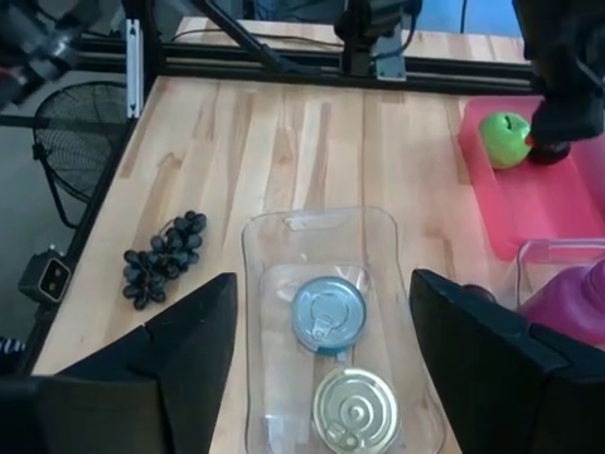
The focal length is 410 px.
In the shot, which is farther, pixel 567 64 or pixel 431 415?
pixel 431 415

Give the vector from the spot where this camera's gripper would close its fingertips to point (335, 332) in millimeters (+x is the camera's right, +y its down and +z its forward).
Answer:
(28, 99, 346)

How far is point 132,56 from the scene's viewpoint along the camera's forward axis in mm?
657

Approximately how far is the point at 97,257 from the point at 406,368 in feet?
1.35

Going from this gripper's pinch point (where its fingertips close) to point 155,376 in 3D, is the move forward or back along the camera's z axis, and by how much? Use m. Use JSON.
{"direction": "back", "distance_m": 0.052}

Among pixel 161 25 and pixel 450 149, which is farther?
pixel 161 25

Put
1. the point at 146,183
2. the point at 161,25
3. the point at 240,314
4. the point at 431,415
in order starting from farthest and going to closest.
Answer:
the point at 161,25, the point at 146,183, the point at 240,314, the point at 431,415

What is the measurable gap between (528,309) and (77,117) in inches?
49.01

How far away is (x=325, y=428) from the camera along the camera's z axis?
0.40 m

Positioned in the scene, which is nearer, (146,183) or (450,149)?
(146,183)

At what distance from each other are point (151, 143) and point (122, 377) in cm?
64.6

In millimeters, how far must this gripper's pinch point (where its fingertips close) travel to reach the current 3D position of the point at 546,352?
54

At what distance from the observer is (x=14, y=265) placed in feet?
4.75

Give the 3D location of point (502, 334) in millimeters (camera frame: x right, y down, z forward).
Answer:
(35, 19, 71)

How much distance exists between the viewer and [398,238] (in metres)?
0.56

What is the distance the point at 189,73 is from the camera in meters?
0.73

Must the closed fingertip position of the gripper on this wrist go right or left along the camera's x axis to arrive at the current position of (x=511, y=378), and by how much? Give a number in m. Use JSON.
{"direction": "right", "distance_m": 0.026}

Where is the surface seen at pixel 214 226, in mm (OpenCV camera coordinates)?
(-121, -1, 566)

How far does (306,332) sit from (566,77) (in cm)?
37.5

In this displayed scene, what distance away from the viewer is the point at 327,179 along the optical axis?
0.61 meters

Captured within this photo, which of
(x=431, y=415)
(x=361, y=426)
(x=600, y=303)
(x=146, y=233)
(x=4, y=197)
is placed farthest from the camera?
(x=4, y=197)

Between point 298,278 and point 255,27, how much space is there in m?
0.55

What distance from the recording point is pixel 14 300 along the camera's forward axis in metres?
1.38

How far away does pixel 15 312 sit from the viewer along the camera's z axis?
4.455ft

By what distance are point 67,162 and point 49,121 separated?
0.499 feet

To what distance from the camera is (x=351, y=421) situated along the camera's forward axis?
0.40m

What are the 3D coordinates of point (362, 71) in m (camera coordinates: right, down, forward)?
(0.104, -0.271, 0.713)
